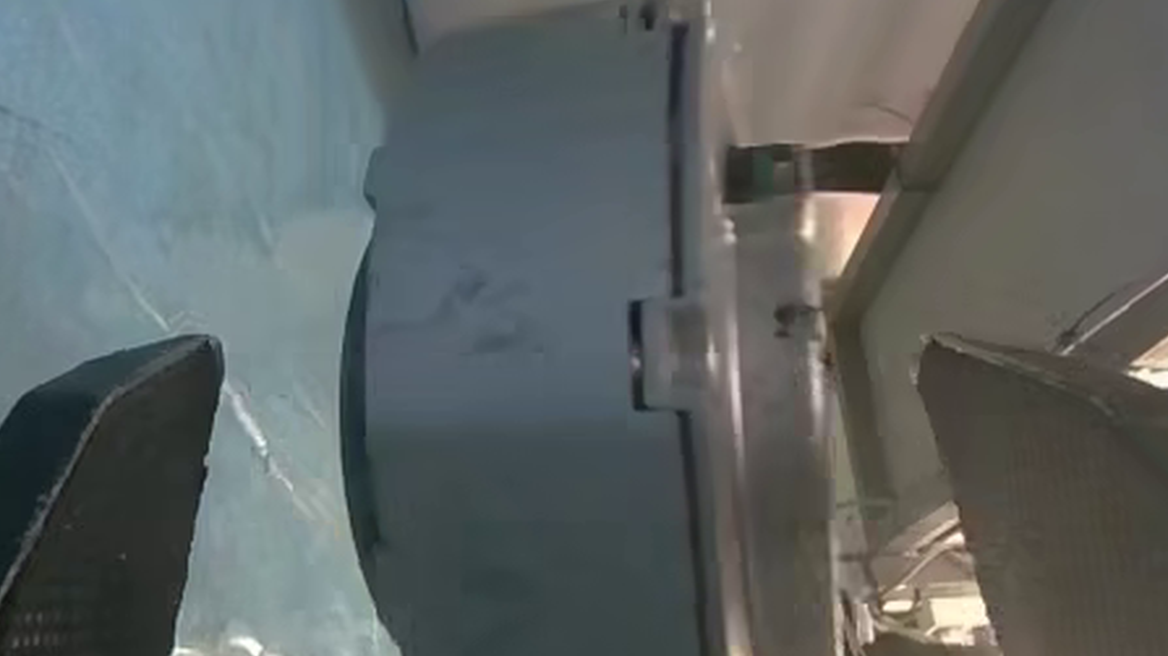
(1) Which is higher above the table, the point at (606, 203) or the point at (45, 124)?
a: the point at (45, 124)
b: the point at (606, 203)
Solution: b
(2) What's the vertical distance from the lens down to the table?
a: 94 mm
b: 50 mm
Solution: a
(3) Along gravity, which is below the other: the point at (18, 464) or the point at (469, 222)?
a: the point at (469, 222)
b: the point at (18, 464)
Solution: b
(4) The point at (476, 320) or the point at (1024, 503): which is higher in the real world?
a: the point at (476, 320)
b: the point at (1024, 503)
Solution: b
